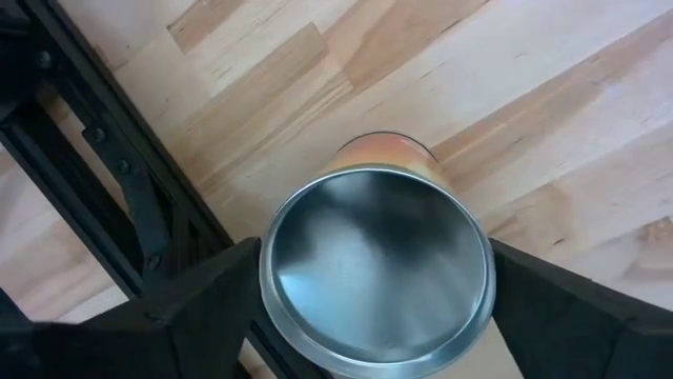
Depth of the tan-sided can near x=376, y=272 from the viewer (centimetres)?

10.2 cm.

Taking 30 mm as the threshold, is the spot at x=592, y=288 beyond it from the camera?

Yes.

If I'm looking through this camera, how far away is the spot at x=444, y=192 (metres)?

0.087 m.

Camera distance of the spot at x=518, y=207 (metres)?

0.184 m.

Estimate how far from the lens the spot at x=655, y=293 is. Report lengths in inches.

7.3 in.

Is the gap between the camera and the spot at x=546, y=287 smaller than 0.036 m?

No.

